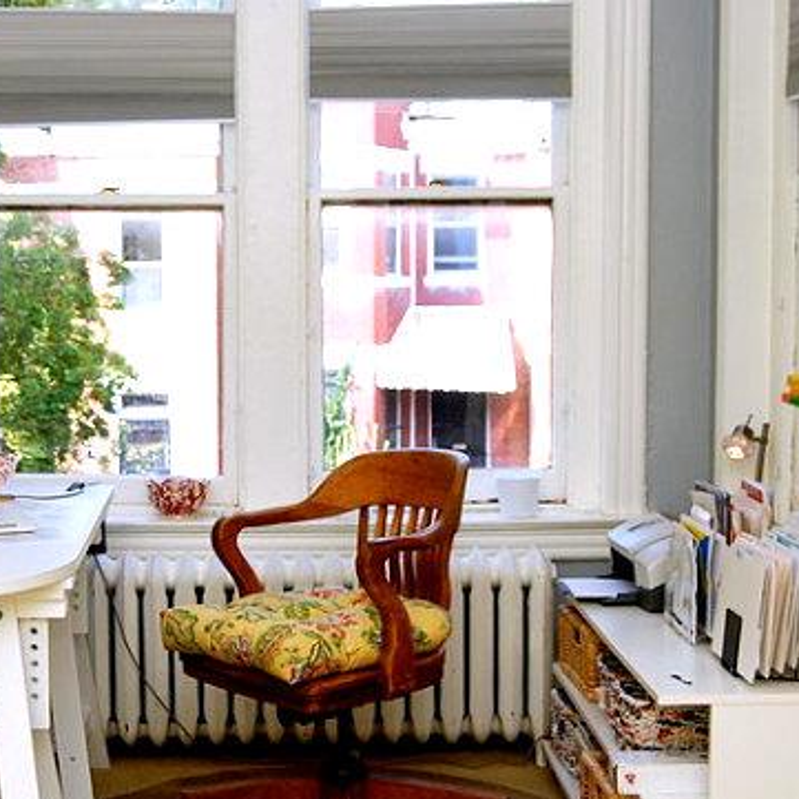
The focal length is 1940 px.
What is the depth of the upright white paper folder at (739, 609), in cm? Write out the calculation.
Opposite edges: (746, 536), (737, 676)
Physical span ≈ 27.6 cm
Apparent span = √((746 − 737)² + (676 − 536)²) = 140 px
Distance = focal length × physical span / apparent span = 1940 × 27.6 / 140 = 382.5 cm
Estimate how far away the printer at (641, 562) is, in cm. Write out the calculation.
Opposite edges: (648, 514), (648, 609)
Physical span ≈ 21.9 cm
Apparent span = 609 − 514 = 95 px
Distance = focal length × physical span / apparent span = 1940 × 21.9 / 95 = 447.2 cm
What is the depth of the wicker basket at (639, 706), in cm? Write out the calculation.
Opposite edges: (598, 689), (707, 750)
Physical span ≈ 25.1 cm
Apparent span = √((707 − 598)² + (750 − 689)²) = 125 px
Distance = focal length × physical span / apparent span = 1940 × 25.1 / 125 = 389.6 cm
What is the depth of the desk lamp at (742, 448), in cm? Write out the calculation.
Opposite edges: (752, 418), (753, 478)
Physical span ≈ 13.8 cm
Apparent span = √((753 − 752)² + (478 − 418)²) = 60 px
Distance = focal length × physical span / apparent span = 1940 × 13.8 / 60 = 446.2 cm
